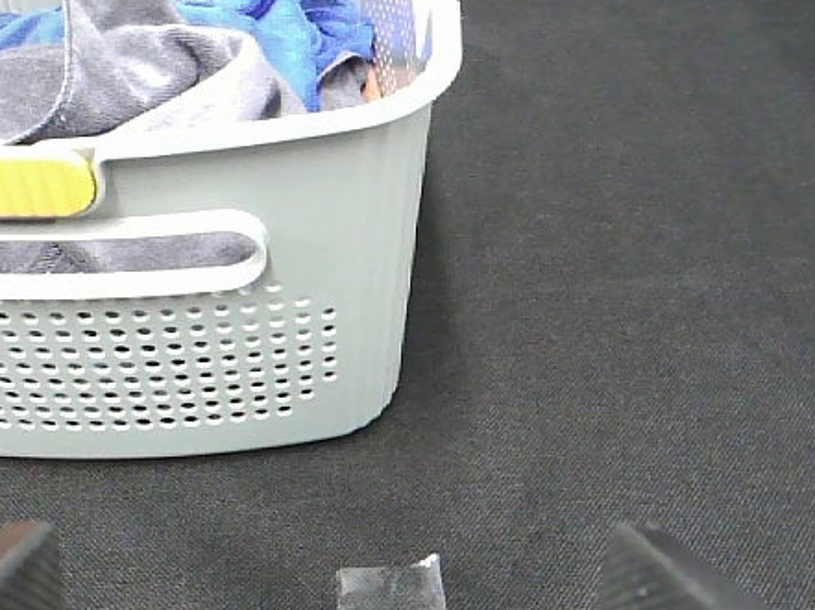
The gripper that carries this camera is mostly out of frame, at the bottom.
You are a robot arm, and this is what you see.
the towel at <124, 58> lateral side relative to the gripper: left
gap fingertips the grey perforated basket at <154, 355>: 10.1 in
